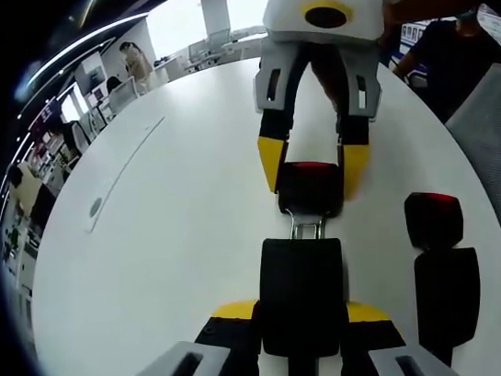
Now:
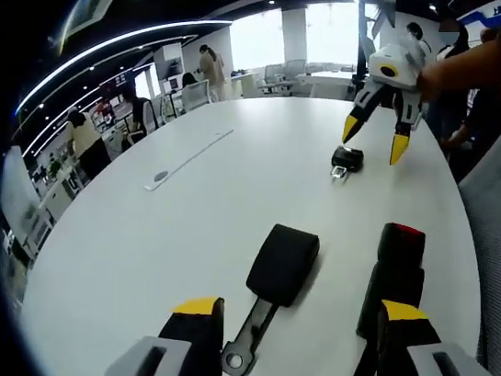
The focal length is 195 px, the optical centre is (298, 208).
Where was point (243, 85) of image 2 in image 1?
[168, 71]
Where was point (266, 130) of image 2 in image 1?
[202, 105]
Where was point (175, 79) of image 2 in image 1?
[99, 89]
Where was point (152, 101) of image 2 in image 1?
[80, 121]
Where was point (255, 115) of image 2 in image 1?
[184, 95]
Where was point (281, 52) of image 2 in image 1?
[203, 28]
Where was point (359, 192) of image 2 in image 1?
hidden
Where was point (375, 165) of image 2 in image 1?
hidden
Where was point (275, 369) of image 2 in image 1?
out of view
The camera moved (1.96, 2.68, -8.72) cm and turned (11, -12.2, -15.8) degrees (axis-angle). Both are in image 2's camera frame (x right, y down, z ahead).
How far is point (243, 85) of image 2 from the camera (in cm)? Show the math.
In image 1: (168, 71)
Lens distortion: too large to triangulate
Depth by eye ≈ 405.1 cm
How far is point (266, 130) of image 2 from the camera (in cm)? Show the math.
In image 1: (202, 105)
Lens distortion: too large to triangulate
Depth by eye ≈ 49.1 cm
